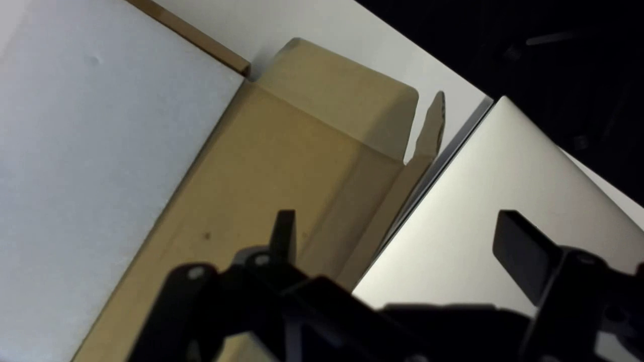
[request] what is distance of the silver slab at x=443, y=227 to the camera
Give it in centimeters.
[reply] 29.9 centimeters
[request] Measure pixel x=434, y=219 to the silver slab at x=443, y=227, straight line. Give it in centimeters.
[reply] 1.0 centimeters
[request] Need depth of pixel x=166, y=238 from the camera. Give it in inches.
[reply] 9.4 inches
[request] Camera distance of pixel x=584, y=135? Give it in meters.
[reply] 1.112 meters
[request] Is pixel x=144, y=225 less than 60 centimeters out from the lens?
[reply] Yes
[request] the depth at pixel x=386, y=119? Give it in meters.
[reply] 0.209 meters
